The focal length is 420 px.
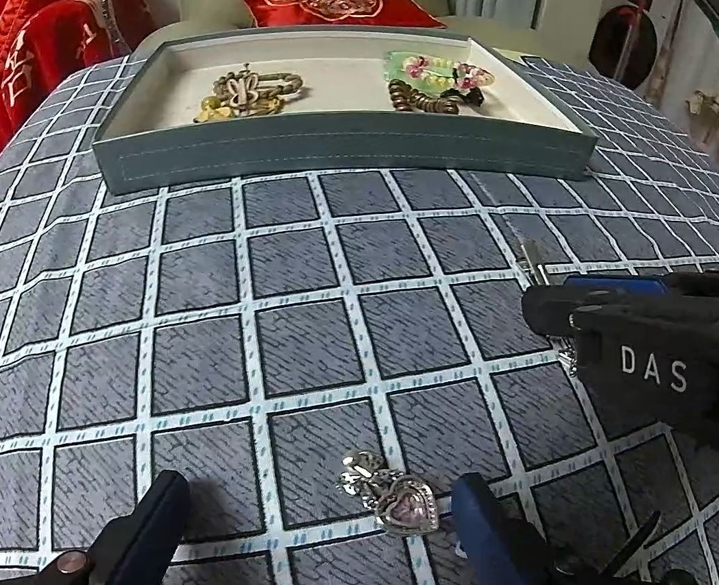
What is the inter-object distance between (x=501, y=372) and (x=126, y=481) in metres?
0.135

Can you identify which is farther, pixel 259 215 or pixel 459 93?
pixel 459 93

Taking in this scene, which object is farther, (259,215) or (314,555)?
(259,215)

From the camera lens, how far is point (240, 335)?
0.148 meters

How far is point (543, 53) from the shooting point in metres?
0.781

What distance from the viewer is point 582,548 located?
0.106 metres

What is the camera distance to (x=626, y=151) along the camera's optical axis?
315 mm

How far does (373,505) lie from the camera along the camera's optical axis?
0.361ft

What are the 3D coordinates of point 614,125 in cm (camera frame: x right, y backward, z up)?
(26.3, -35.7, 18.2)

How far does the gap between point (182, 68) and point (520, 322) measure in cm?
35.7

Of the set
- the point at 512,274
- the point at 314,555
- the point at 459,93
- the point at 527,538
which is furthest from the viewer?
the point at 459,93

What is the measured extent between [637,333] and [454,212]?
0.143 meters

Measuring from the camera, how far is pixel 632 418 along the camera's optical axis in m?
0.140

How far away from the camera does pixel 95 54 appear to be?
0.630 meters

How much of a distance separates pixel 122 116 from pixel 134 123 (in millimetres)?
18

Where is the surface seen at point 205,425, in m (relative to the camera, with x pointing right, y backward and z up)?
(-0.049, -0.124, -0.042)

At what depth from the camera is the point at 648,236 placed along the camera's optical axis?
22.6 centimetres

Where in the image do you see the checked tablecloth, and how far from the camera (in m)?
(206, 336), 0.147 m
